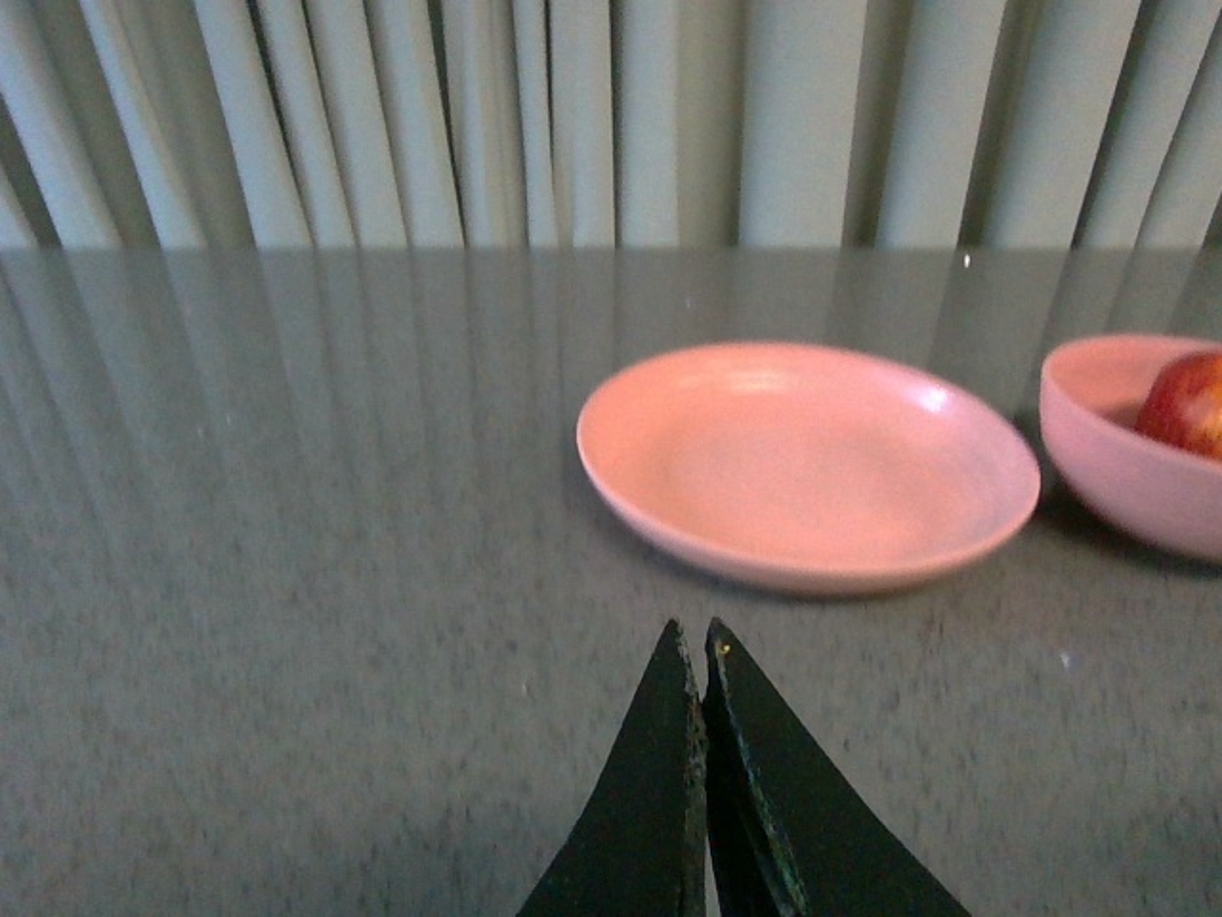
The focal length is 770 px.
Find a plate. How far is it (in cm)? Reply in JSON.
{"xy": [806, 463], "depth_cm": 35.6}
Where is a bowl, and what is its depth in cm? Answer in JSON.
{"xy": [1140, 478], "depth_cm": 27.2}
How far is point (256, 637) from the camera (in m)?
0.27
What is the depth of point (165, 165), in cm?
67.4
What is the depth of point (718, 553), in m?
0.26
